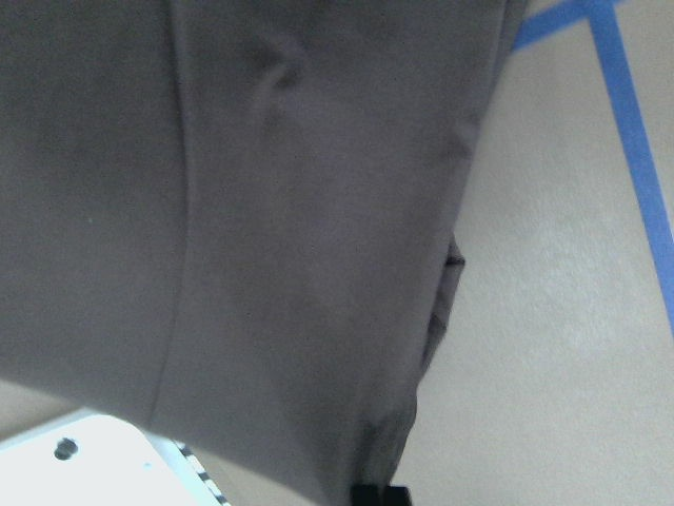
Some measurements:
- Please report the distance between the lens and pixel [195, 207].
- About 211 mm
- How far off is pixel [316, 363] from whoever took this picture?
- About 217 mm
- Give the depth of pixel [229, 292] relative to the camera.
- About 217 mm
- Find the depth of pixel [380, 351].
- About 209 mm
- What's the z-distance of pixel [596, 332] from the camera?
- About 234 mm
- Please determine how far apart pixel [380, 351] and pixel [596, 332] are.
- About 109 mm
